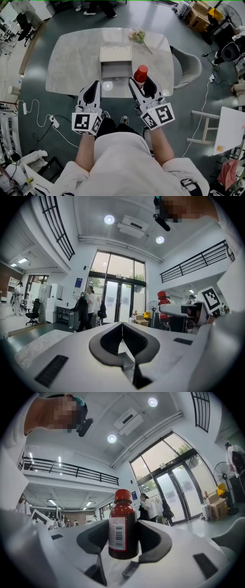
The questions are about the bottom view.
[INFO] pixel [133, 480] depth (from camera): 3.22 m
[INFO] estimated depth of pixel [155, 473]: 2.61 m
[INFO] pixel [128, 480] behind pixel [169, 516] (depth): 1.82 m
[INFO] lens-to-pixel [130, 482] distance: 3.39 m
